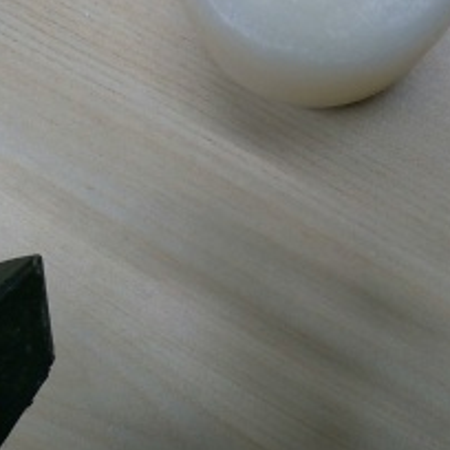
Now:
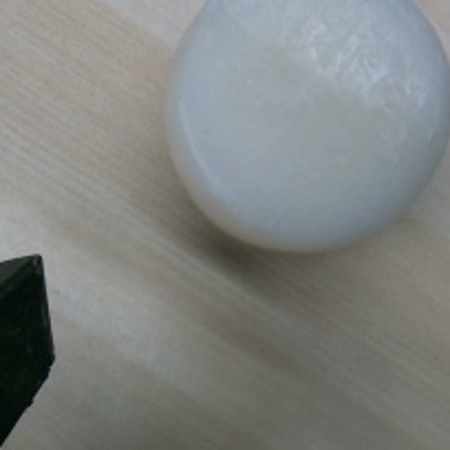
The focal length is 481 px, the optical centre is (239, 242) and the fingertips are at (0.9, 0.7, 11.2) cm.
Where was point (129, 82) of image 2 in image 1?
out of view
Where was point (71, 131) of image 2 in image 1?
[94, 23]
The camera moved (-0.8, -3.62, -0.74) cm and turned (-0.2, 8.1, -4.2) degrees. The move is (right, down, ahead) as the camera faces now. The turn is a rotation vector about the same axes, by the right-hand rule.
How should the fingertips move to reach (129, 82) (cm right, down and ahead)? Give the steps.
Match in image 1: out of view, so can't triangulate
Depth ~ 14.1 cm
Right of the camera = (x - centre x) * depth / focal length = (129 - 239) * 14.1 / 481 = -3.2 cm
Down from the camera = (y - centre y) * depth / focal length = (82 - 242) * 14.1 / 481 = -4.7 cm
From the fingertips = (right, down, depth) - fingertips = (-3.2, -4.7, 14.1) - (0.9, 0.7, 11.2) = (-4.1, -5.4, 2.9) cm
Between the fingers? no
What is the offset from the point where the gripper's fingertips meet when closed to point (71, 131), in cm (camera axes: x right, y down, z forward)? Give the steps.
Match in image 1: (94, 23)
Lens distortion: small
Without the rotation = (94, 23) rotated by (0.2, -8.1, 4.2) degrees = (34, -4)
Disparity in y = -4 - 131 = -135 px
Pixels from centre = -4 - 242 = -246 px
Depth = (focal length * move down - pixels from centre * move ahead) / disparity = (481 * (-3.62) - (-246) * (-0.74)) / (-135) = (-1741.22 - 182.04) / (-135) = -1923.26 / (-135) = 14.2 cm
Right of the camera = (x - centre x) * depth / focal length = (71 - 239) * 14.2 / 481 = -5.0 cm
Down from the camera = (y - centre y) * depth / focal length = (131 - 242) * 14.2 / 481 = -3.3 cm
From the fingertips = (right, down, depth) - fingertips = (-5.0, -3.3, 14.2) - (0.9, 0.7, 11.2) = (-5.9, -4.0, 3.0) cm
Between the fingers? no
